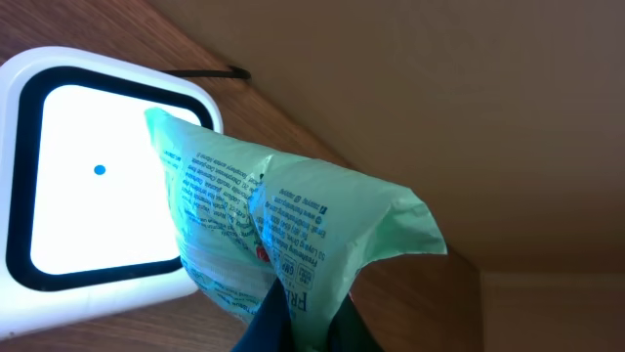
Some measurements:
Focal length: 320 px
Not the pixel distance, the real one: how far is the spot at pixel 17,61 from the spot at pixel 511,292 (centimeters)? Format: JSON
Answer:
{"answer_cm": 78.4}
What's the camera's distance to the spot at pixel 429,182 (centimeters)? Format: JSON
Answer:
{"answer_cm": 40.2}
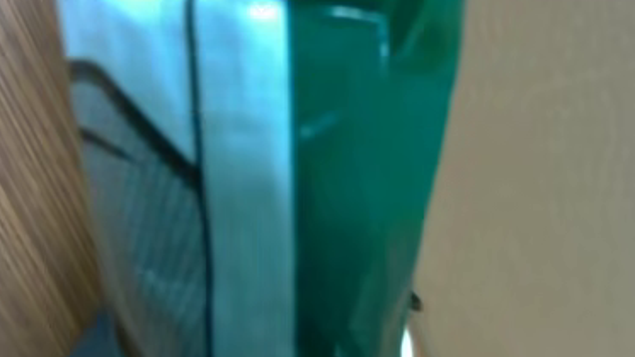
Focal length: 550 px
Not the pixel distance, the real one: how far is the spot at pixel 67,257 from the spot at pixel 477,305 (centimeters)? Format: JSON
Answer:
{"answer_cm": 21.1}
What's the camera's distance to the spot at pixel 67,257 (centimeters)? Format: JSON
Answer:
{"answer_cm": 20.0}
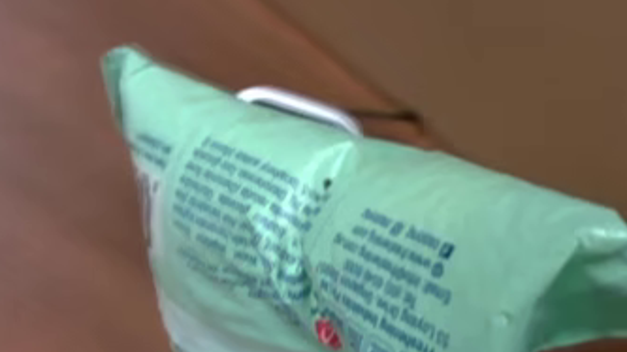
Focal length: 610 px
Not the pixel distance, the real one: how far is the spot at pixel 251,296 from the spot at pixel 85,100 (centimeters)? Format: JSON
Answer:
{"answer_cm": 37.9}
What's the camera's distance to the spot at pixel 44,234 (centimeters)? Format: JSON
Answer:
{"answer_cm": 40.8}
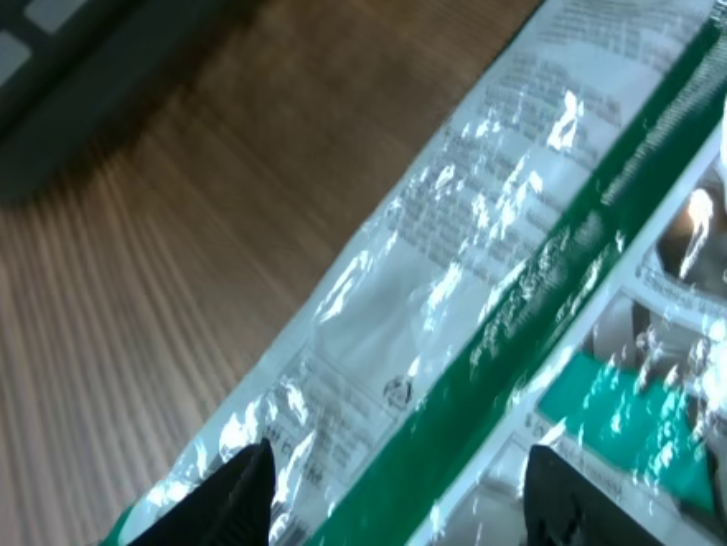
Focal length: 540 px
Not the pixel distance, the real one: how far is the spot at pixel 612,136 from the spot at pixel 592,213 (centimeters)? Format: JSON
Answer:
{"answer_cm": 2.5}
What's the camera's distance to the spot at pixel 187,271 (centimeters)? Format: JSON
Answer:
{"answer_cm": 21.3}
